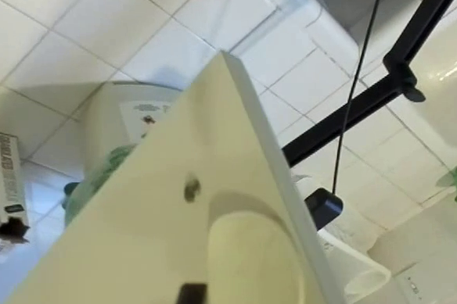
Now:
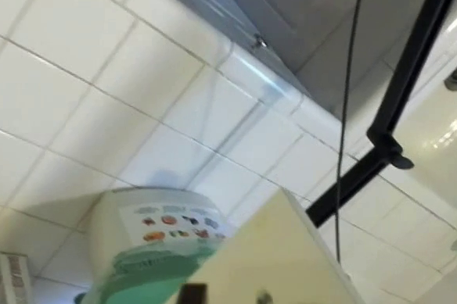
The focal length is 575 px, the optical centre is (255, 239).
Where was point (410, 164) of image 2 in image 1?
[422, 98]
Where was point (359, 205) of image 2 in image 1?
[358, 130]
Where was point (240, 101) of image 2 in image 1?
[258, 6]
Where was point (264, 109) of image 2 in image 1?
[280, 18]
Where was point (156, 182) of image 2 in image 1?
[159, 79]
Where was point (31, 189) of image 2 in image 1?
[29, 69]
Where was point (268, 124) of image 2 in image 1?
[282, 34]
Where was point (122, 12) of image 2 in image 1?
out of view
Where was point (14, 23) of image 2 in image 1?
out of view
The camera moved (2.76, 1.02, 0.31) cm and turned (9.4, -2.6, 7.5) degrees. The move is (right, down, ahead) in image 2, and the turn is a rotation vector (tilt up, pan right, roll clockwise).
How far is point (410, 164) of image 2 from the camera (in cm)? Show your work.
In image 1: (422, 98)
Lens distortion: small
Without the rotation = (422, 98) rotated by (-9.4, 2.6, -7.5) degrees = (432, 172)
Parallax in x = 432 - 410 = 22 px
Pixels from centre = 432 - 255 = 177 px
Depth = (focal length · move right - pixels from centre · move ahead) / parallax = (575 · 2.76 - 177 · 0.31) / 22 = (1587 - 54.87) / 22 = 1532.13 / 22 = 69.6 cm
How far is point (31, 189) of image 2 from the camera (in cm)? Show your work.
In image 1: (29, 69)
Lens distortion: small
Without the rotation = (29, 69) rotated by (-9.4, 2.6, -7.5) degrees = (52, 197)
Parallax in x = 52 - 31 = 21 px
Pixels from centre = 52 - 255 = -203 px
Depth = (focal length · move right - pixels from centre · move ahead) / parallax = (575 · 2.76 - (-203) · 0.31) / 21 = (1587 - (-62.93)) / 21 = 1649.93 / 21 = 78.6 cm
